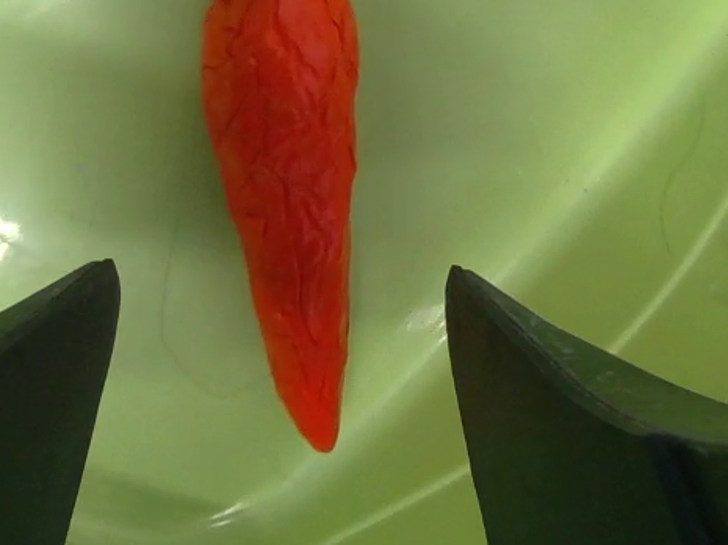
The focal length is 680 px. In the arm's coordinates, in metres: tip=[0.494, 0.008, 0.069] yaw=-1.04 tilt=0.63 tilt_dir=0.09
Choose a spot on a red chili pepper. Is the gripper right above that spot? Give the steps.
Red chili pepper: pixel (281, 27)
Going straight down, the gripper lands at: (266, 253)
Gap right in the image: about 0.003 m
Gap up in the image: about 0.054 m
Image right, in the arm's axes = (cos(yaw), sin(yaw)) = (cos(-1.04), sin(-1.04)) = (0.506, -0.862)
Image up, in the arm's axes = (-sin(yaw), cos(yaw)) = (0.862, 0.506)
Move = gap right * image right + gap up * image up = 0.003 * (0.506, -0.862) + 0.054 * (0.862, 0.506) = (0.048, 0.025) m
New position = tip + move = (0.494, 0.008) + (0.048, 0.025) = (0.542, 0.033) m
Length of the move = sqrt(0.048^2 + 0.025^2) = 0.054 m
Lined up (within 0.02 m)? 0.054 >= 0.02, so no
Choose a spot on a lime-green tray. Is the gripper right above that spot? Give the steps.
Lime-green tray: pixel (669, 97)
Going straight down, the gripper lands at: (266, 253)
Gap right in the image: about 0.133 m
Gap up in the image: about 0.029 m
Image right, in the arm's axes = (cos(yaw), sin(yaw)) = (cos(-1.04), sin(-1.04)) = (0.506, -0.862)
Image up, in the arm's axes = (-sin(yaw), cos(yaw)) = (0.862, 0.506)
Move = gap right * image right + gap up * image up = 0.133 * (0.506, -0.862) + 0.029 * (0.862, 0.506) = (0.092, -0.100) m
New position = tip + move = (0.494, 0.008) + (0.092, -0.100) = (0.586, -0.092) m
Length of the move = sqrt(0.092^2 + (-0.100)^2) = 0.136 m
Lined up (within 0.02 m)? 0.136 >= 0.02, so no
